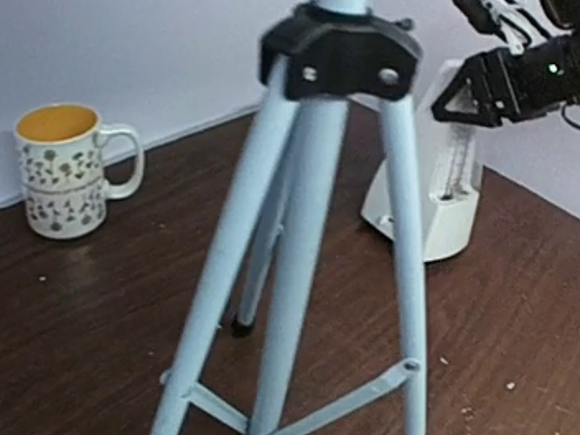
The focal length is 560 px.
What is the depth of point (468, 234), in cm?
59.6
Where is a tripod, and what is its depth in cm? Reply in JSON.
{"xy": [332, 51], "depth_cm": 18.5}
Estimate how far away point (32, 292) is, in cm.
50.0
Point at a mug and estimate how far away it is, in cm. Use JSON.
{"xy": [50, 162], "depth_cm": 49.5}
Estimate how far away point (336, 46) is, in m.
0.18
